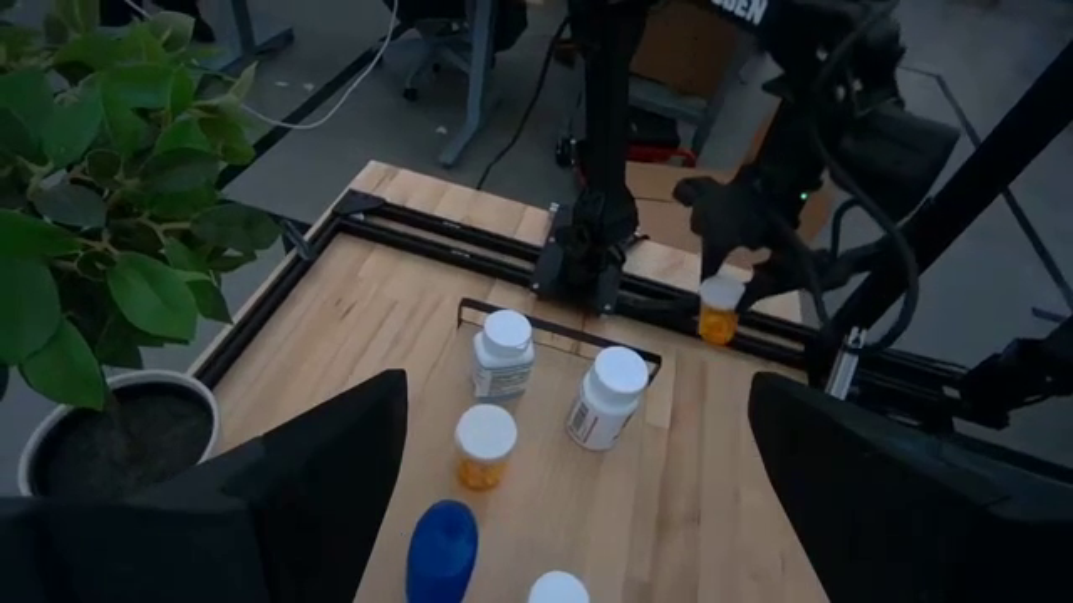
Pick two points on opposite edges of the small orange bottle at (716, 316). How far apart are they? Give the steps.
Actual size ≈ 7.6 cm
Opposite edges: (711, 342), (724, 276)
Size in the image = √((724 − 711)² + (342 − 276)²) = 67 px
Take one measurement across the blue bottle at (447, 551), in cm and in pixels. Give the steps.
Actual size ≈ 3.9 cm
Opposite edges: (409, 551), (476, 551)
Size in the image = 476 − 409 = 67 px
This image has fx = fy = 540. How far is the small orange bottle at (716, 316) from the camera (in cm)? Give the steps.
Depth = focal length × actual size ÷ size in the image = 540 × 7.6 ÷ 67 = 61.3 cm
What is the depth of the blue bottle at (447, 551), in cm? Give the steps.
Depth = focal length × actual size ÷ size in the image = 540 × 3.9 ÷ 67 = 31.4 cm
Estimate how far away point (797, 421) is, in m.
0.09
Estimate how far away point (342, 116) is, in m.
2.68
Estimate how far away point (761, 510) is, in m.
0.63
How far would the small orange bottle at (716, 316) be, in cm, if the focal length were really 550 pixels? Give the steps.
Depth = focal length × actual size ÷ size in the image = 550 × 7.6 ÷ 67 = 62.4 cm
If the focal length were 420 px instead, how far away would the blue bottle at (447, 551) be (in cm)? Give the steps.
Depth = focal length × actual size ÷ size in the image = 420 × 3.9 ÷ 67 = 24.4 cm
